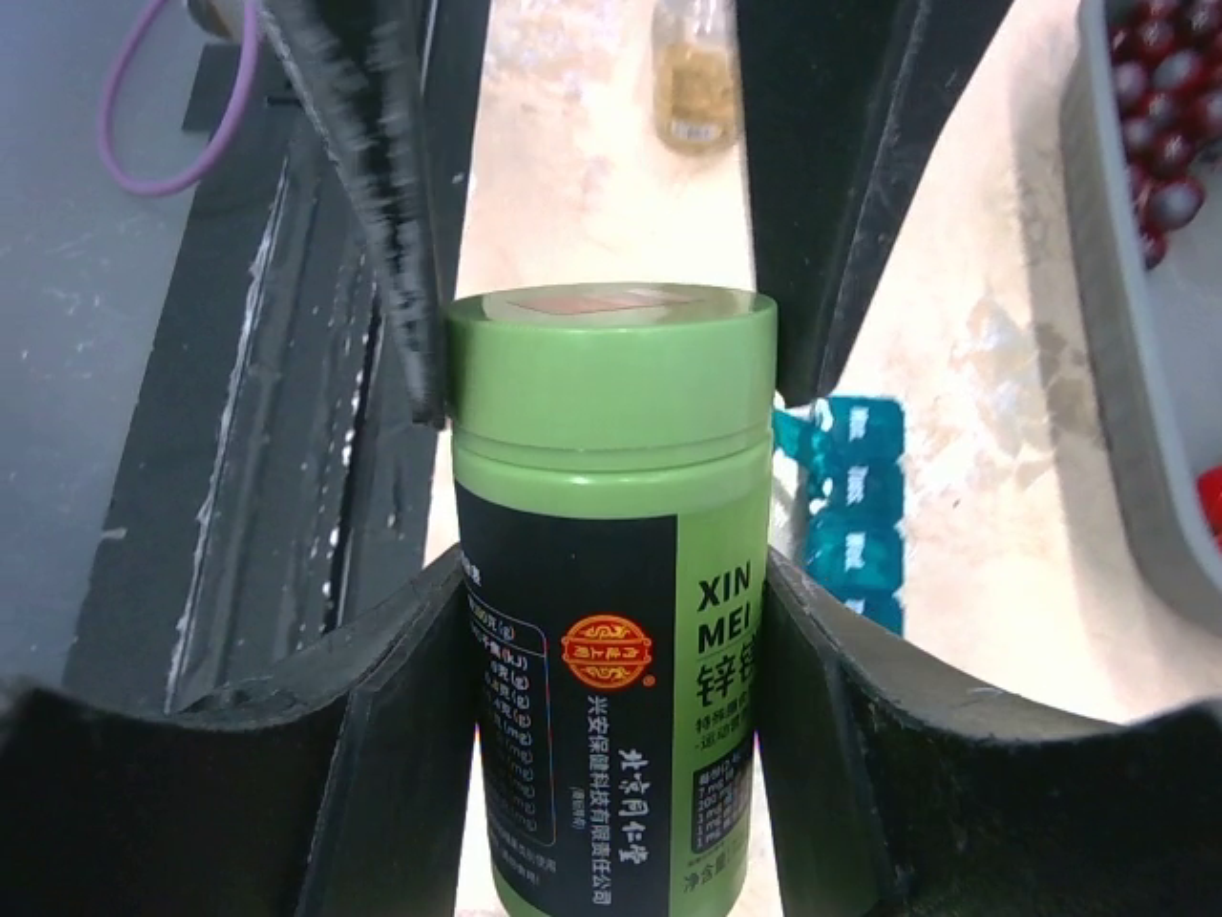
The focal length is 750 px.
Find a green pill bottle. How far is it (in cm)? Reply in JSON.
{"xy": [613, 405], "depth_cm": 9.1}
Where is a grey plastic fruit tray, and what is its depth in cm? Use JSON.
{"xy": [1169, 419], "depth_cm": 27.5}
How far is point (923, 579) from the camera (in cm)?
32.4
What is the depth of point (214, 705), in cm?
7.0
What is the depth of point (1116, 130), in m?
0.320
